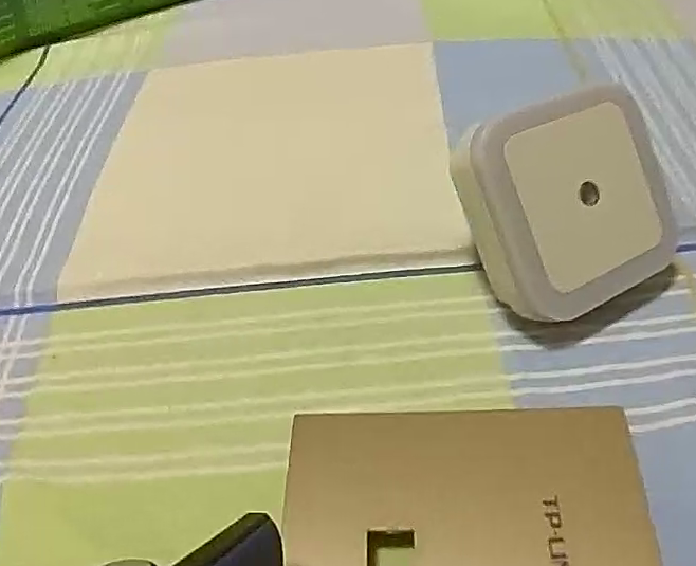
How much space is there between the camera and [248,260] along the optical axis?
0.884ft

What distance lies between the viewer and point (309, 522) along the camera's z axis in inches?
6.91

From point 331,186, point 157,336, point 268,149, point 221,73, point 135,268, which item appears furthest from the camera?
point 221,73

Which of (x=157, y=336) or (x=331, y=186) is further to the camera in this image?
(x=331, y=186)

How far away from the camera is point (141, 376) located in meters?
0.233

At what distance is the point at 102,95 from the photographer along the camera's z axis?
37.2 cm

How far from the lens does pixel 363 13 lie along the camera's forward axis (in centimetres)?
42.2

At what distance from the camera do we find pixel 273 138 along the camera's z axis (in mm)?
327

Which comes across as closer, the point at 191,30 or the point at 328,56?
the point at 328,56

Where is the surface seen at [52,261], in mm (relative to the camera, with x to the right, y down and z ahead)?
(-110, -9, 277)

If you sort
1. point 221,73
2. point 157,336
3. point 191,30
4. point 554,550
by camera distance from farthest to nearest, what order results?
1. point 191,30
2. point 221,73
3. point 157,336
4. point 554,550

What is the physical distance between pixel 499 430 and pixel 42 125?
27.1 centimetres

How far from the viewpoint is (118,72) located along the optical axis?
1.278ft

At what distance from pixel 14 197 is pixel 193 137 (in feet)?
0.267

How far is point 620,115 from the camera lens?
0.232 meters

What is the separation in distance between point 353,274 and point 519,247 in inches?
2.46

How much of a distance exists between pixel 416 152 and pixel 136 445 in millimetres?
163

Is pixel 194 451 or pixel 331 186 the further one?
pixel 331 186

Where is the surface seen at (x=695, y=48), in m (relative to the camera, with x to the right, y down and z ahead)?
(0.182, -0.130, 0.382)

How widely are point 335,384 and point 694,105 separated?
0.745 feet

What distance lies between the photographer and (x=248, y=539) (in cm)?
12.8

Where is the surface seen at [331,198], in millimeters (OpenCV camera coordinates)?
(-7, -31, 293)
